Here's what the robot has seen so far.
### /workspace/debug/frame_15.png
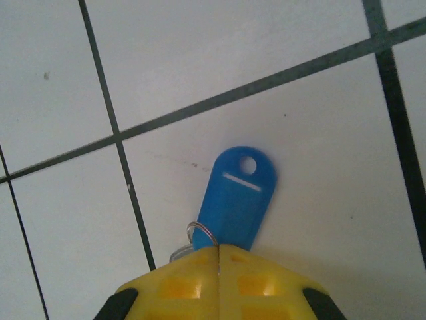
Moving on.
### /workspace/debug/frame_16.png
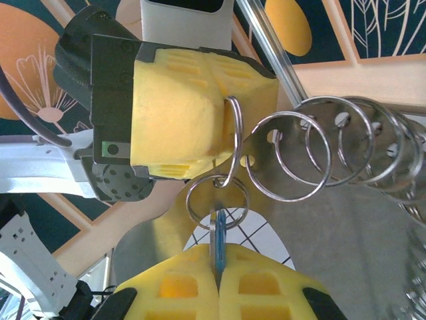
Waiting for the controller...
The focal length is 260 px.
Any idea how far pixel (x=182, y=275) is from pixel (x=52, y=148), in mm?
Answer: 252
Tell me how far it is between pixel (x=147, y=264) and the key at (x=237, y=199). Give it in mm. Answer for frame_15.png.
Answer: 58
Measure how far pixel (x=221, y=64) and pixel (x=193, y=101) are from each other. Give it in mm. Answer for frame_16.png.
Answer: 41
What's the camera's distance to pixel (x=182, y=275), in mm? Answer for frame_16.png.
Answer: 71
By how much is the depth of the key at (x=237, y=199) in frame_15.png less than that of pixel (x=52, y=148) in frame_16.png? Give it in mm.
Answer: 176
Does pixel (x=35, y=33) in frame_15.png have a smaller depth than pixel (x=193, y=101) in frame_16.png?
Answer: no
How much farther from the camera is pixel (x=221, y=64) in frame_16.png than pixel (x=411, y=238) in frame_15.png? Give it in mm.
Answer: 34
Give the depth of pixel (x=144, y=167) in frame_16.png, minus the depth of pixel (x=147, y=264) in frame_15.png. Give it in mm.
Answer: -31
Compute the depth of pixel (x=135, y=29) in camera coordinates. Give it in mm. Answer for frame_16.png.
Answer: 681
